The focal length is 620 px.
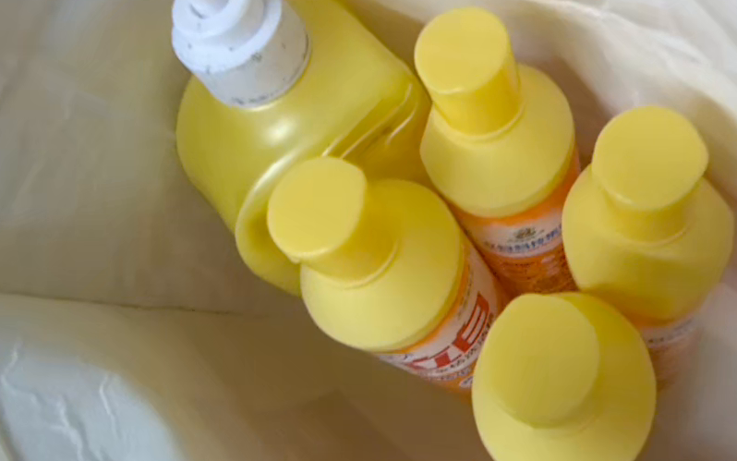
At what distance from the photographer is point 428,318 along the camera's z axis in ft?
0.645

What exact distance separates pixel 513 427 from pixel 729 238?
0.087m

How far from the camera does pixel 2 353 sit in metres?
0.200

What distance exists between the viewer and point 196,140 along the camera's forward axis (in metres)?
0.244

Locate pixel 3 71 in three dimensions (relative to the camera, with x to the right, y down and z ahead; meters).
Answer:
(-0.095, -0.041, 0.206)

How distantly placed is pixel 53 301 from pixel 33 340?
0.026 m

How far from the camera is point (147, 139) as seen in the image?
251 millimetres

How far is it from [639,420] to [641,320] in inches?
1.40

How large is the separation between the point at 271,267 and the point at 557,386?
12.4 cm

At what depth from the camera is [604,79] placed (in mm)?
186

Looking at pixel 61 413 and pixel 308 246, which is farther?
pixel 61 413

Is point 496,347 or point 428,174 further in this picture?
point 428,174

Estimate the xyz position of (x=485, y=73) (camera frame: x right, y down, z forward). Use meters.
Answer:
(0.033, -0.040, 0.167)

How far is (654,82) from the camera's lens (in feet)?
0.555

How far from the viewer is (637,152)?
0.465 ft

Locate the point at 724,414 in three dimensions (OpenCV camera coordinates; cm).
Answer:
(19.9, 9.8, 31.1)

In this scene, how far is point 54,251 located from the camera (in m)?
0.242

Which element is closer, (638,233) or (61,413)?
(638,233)

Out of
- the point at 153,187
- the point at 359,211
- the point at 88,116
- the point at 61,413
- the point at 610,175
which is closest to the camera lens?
the point at 610,175

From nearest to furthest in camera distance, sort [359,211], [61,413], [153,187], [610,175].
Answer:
[610,175] → [359,211] → [61,413] → [153,187]

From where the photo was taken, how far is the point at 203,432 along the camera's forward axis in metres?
0.217

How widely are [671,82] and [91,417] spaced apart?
0.607ft

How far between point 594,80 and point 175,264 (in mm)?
188
